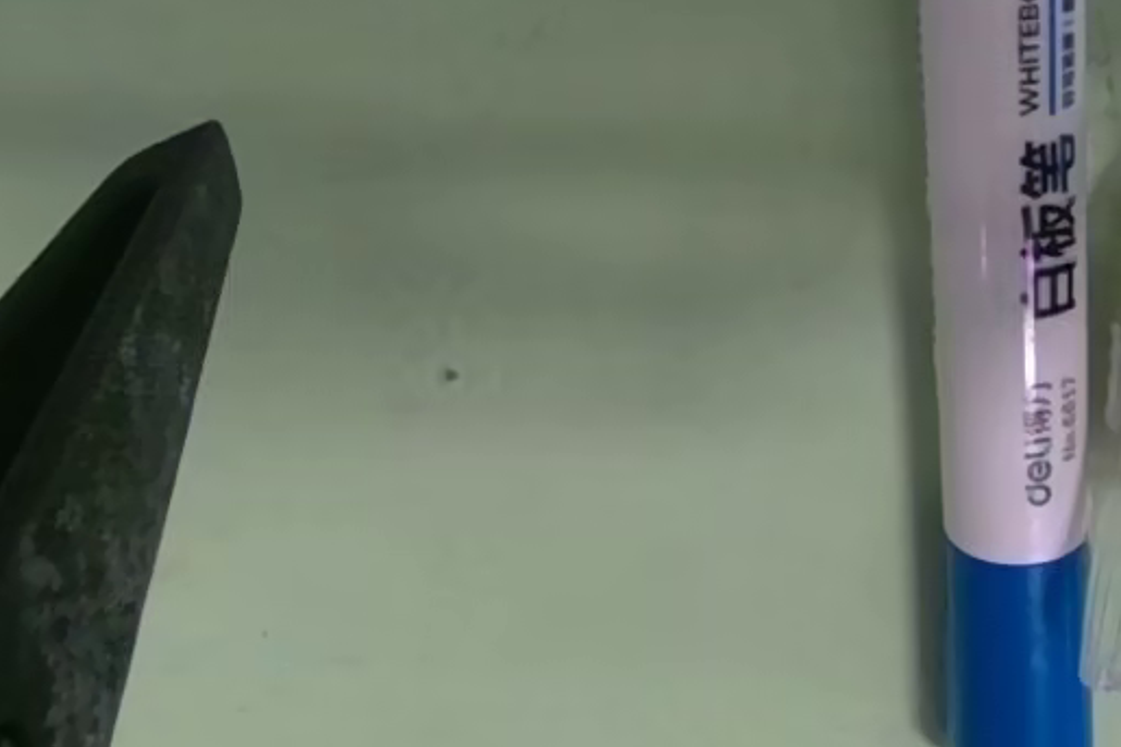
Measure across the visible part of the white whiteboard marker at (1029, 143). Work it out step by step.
Physical span ≈ 1.5 cm
Opposite edges: (927, 145), (1088, 142)
Span in pixels = √((1088 − 927)² + (145 − 142)²) = 161 px
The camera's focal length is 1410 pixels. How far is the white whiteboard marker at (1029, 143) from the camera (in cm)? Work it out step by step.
Distance from the camera = focal length × physical span ÷ span in pixels = 1410 × 1.5 ÷ 161 = 13.1 cm
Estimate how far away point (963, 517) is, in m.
0.152
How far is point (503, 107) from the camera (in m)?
0.151
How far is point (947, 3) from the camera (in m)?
0.133
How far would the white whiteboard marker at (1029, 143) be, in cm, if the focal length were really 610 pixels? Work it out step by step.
Distance from the camera = focal length × physical span ÷ span in pixels = 610 × 1.5 ÷ 161 = 5.7 cm
